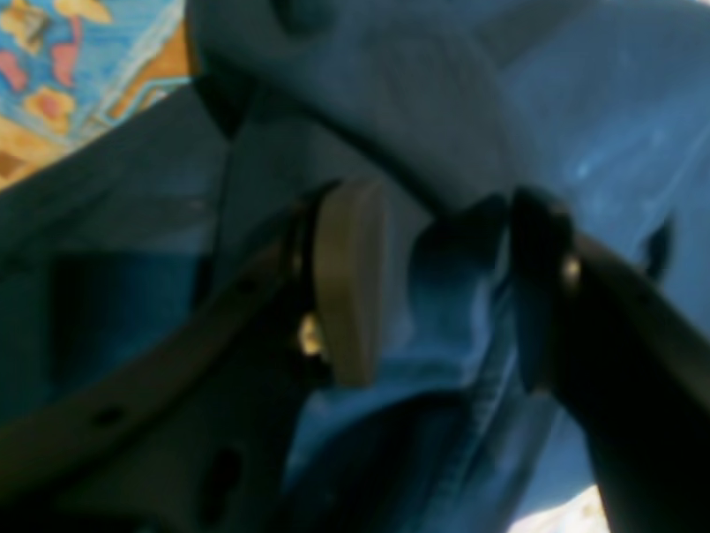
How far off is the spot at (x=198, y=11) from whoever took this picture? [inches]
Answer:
The spot at (x=198, y=11) sits about 6.3 inches away.
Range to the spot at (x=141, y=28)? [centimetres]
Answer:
It's 17.5 centimetres away.
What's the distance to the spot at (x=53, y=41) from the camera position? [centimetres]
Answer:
I'd say 17.1 centimetres.
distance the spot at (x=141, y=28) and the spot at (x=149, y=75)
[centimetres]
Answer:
They're about 1.6 centimetres apart.
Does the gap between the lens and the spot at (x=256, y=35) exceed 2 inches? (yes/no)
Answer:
yes
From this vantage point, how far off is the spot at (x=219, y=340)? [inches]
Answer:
3.0 inches, roughly.
